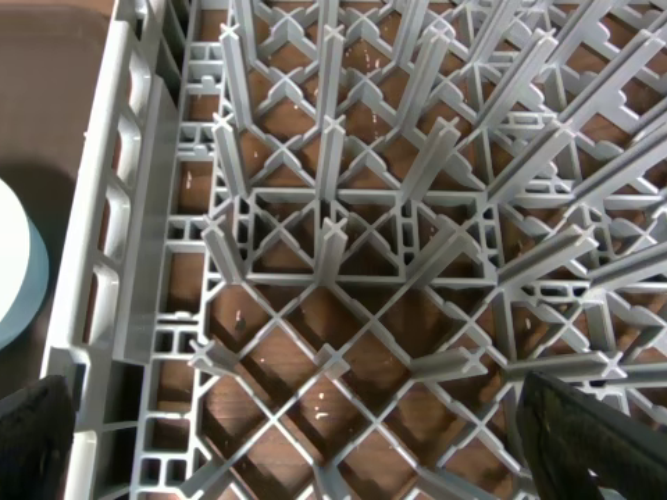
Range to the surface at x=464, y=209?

Its depth is about 297 mm.

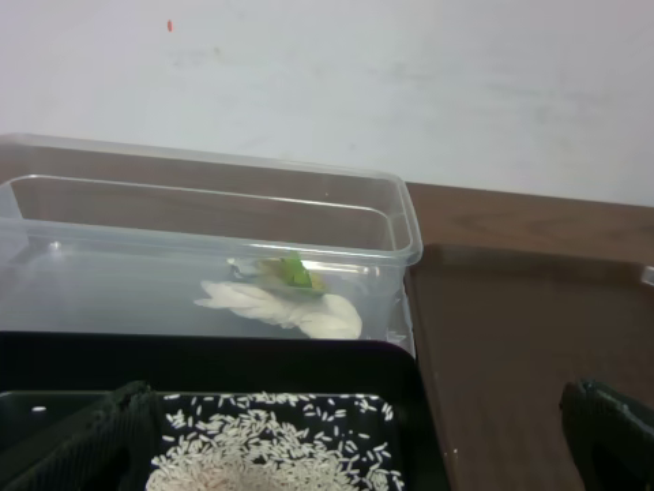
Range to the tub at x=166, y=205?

Its depth is about 385 mm.

